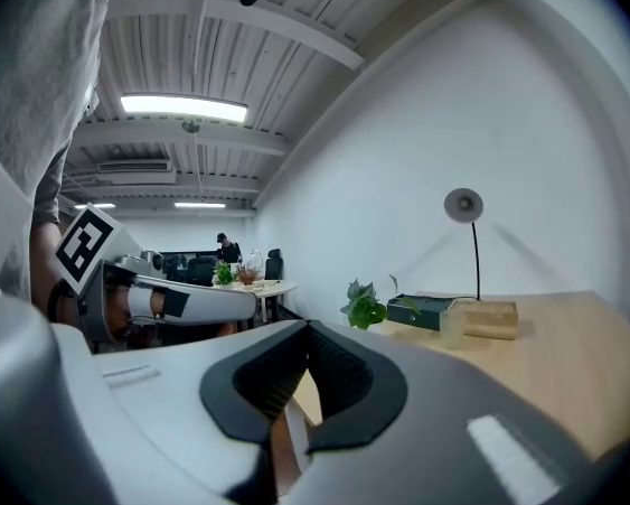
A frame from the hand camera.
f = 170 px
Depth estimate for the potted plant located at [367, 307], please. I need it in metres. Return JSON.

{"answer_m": 0.445}

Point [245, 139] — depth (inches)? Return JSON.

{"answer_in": 76.3}

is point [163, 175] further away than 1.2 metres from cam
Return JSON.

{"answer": true}

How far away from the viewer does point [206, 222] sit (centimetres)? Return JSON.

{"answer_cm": 420.0}

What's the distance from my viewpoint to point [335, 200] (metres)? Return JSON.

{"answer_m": 1.663}

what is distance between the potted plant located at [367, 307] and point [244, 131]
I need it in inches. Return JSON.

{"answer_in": 103.0}

